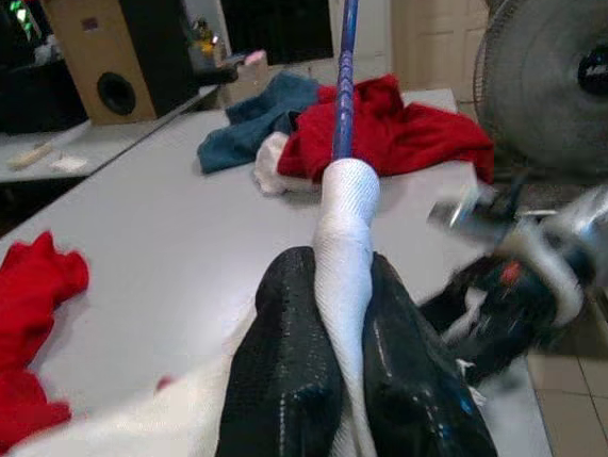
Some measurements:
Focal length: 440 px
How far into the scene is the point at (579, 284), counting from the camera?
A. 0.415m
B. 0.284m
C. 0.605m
B
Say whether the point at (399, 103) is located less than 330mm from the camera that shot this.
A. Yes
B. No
B
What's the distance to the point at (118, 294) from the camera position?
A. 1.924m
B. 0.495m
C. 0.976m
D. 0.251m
B
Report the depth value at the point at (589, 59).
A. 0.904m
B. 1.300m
A
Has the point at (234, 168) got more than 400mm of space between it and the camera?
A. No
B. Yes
B
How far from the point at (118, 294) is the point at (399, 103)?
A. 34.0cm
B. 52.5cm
B
